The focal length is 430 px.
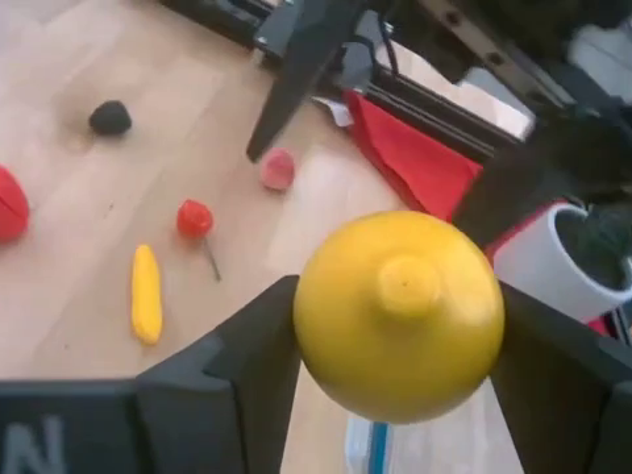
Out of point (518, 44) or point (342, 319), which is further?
point (518, 44)

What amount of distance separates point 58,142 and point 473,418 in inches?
13.70

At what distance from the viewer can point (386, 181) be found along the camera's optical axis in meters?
0.418

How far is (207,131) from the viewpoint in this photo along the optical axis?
0.366 meters

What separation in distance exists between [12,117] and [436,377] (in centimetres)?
33.9

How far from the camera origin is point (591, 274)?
0.341m

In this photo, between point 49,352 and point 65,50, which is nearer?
point 49,352

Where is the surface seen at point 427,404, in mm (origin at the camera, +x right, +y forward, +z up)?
(21, 81, -32)

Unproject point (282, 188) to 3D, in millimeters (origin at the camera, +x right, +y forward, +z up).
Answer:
(-27, 359, 40)

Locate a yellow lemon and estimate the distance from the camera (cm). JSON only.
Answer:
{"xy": [400, 333], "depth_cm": 7.7}

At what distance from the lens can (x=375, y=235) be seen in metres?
0.088

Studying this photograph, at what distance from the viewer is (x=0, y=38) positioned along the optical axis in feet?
1.112

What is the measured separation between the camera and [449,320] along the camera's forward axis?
77 mm

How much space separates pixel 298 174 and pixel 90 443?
34.9 cm

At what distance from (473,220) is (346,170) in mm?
257

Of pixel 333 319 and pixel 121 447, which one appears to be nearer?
pixel 121 447

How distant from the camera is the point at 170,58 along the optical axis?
401 mm

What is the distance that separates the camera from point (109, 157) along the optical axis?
1.033ft
